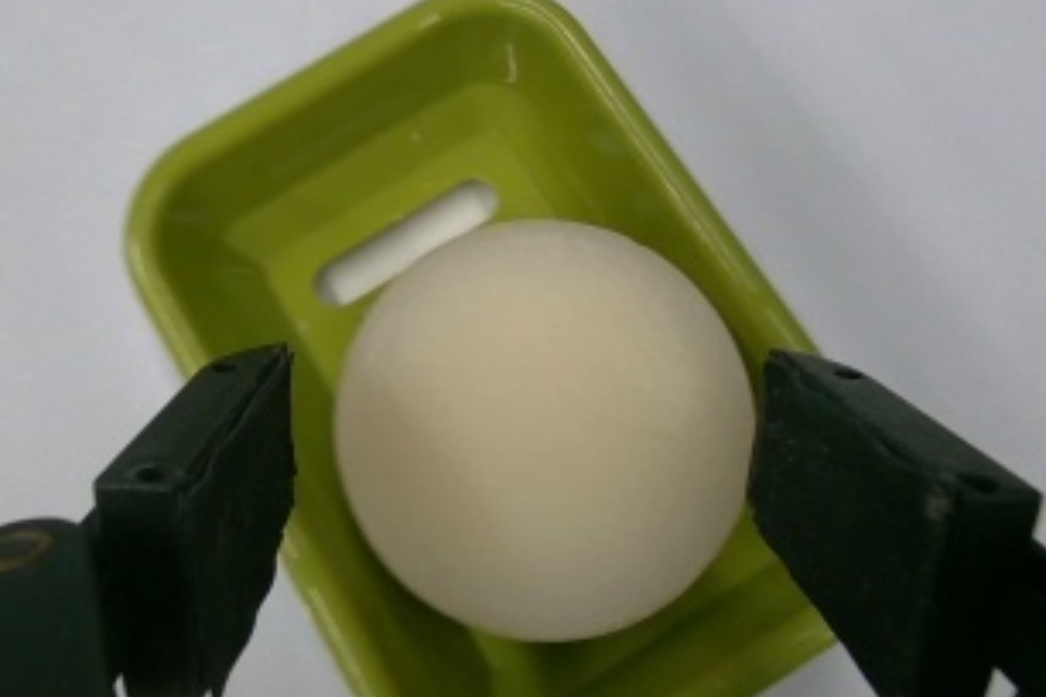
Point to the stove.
Not in this picture

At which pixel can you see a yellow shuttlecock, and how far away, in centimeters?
No yellow shuttlecock in this image

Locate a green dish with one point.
[223, 220]

